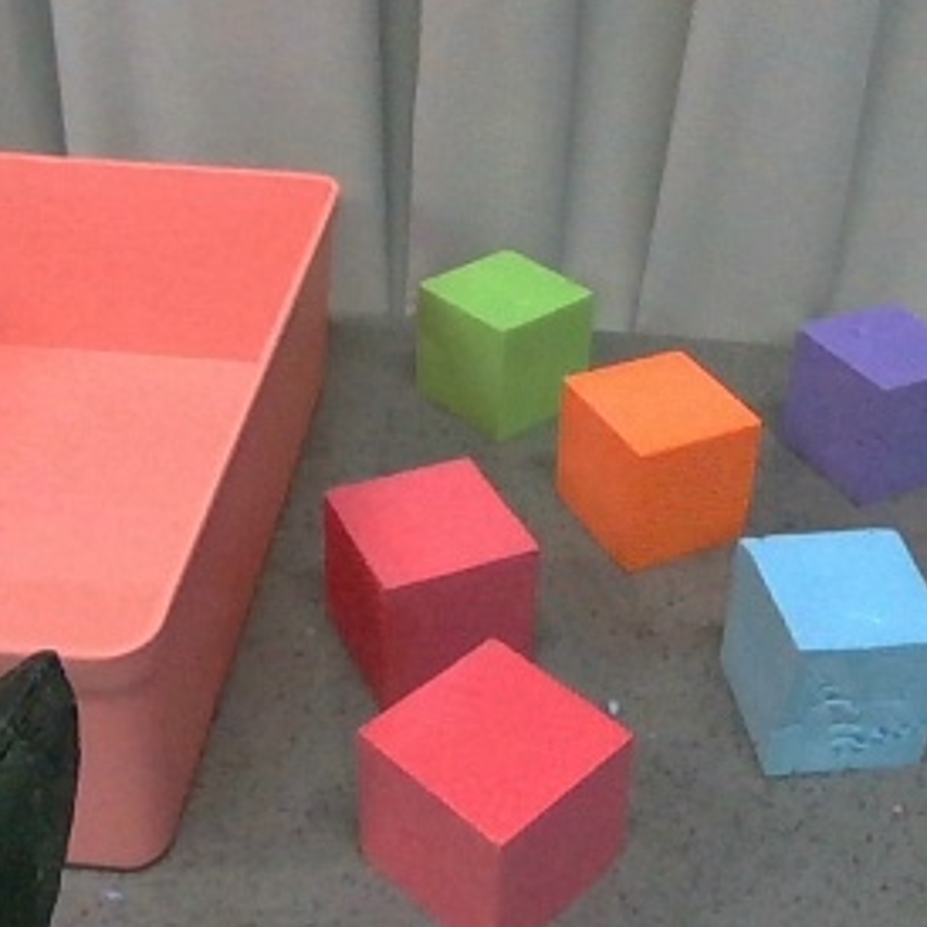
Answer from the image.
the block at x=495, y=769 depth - 39 cm.
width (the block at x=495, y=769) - 8 cm.
